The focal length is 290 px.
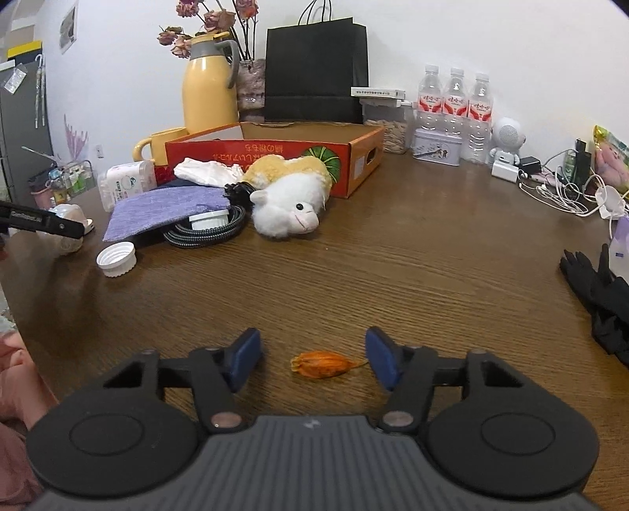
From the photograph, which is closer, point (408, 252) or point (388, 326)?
point (388, 326)

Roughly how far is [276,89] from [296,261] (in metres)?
0.622

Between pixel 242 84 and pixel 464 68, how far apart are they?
57.8 cm

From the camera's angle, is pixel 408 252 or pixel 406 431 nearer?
pixel 406 431

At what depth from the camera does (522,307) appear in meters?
0.188

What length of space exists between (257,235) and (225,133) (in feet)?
1.303

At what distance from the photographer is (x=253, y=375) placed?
153mm

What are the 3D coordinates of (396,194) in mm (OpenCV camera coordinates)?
(114, -95, 388)

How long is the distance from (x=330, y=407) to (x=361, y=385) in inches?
0.85

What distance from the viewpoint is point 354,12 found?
559mm

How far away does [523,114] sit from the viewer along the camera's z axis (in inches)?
20.23

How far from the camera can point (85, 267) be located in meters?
0.243

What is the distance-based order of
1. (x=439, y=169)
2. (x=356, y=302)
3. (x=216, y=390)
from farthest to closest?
1. (x=439, y=169)
2. (x=356, y=302)
3. (x=216, y=390)

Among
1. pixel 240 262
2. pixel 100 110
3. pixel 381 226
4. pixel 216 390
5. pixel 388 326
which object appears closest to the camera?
pixel 216 390

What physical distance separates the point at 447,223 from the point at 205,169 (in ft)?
1.028

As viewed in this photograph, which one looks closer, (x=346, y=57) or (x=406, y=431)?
(x=406, y=431)

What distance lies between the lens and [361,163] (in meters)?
0.391

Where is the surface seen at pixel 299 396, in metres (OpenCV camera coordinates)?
(-0.007, 0.069, 0.142)

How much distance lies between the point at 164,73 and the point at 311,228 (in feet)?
3.775

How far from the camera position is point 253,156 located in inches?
14.96

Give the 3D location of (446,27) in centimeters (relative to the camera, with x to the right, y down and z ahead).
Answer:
(32.5, -57.6, 48.7)

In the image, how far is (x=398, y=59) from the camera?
589 millimetres

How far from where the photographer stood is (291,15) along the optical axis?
62.1 cm
